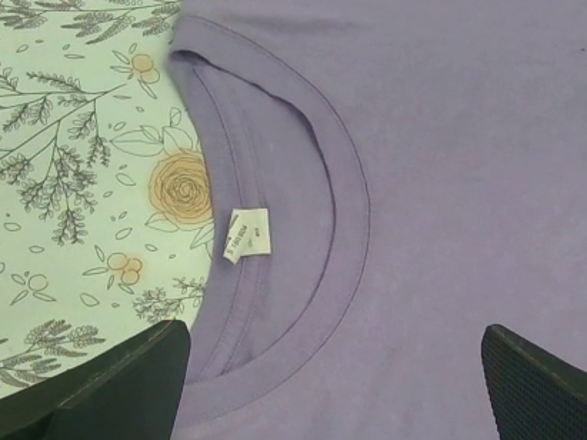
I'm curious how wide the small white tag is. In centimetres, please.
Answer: 2.2cm
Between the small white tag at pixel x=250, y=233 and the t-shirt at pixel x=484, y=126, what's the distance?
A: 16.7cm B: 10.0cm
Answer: A: 16.7cm
